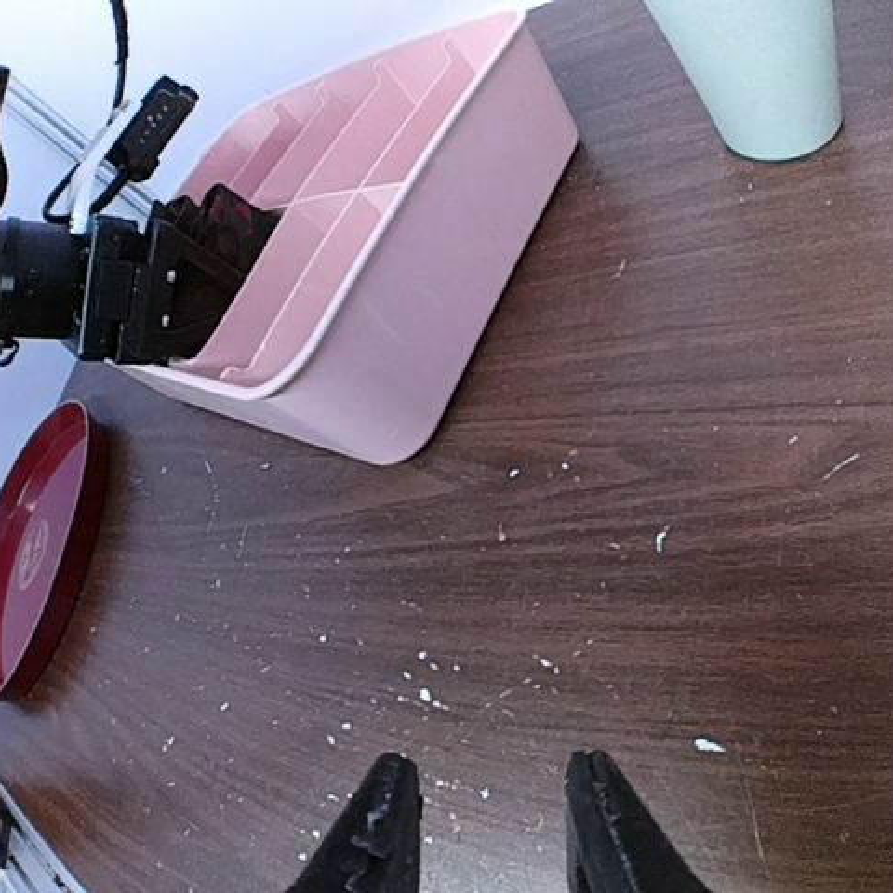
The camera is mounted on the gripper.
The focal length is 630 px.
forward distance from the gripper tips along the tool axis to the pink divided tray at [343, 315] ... 0.150 m.
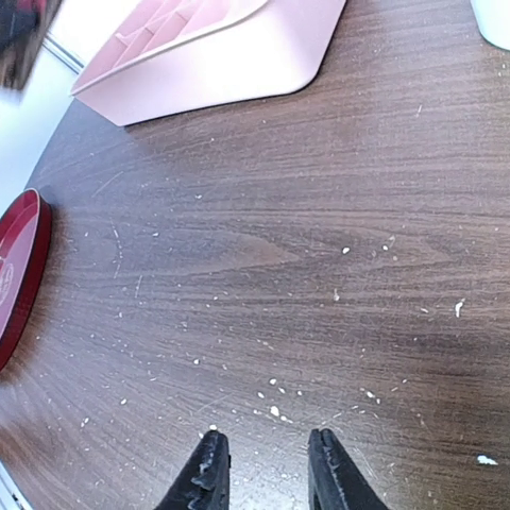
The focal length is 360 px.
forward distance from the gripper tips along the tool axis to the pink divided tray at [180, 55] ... 0.221 m.
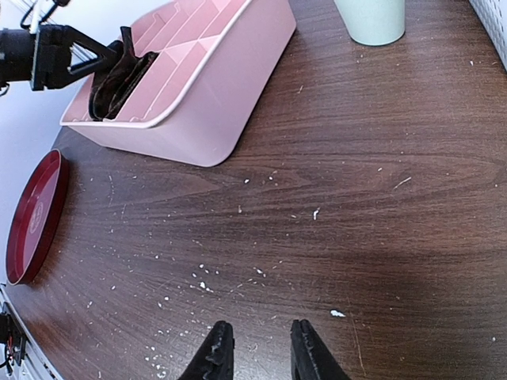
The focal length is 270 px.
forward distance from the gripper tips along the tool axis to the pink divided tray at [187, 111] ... 0.121 m.
